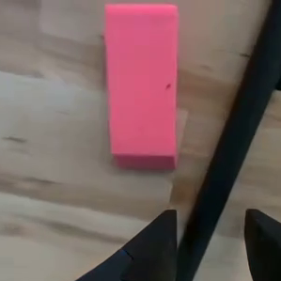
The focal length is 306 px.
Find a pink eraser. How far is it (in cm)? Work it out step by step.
Position in the image: (142, 85)
Opposite edges: (107, 87), (176, 87)
Size in pixels = 176 - 107 = 69 px
Real size ≈ 2.1 cm
Distance from the camera = focal length · real size / size in pixels = 306 · 2.1 / 69 = 9.3 cm
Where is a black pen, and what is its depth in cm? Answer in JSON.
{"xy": [241, 122], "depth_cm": 9.9}
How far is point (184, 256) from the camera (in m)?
0.12
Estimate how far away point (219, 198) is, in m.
0.11
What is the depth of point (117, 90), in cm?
9.2
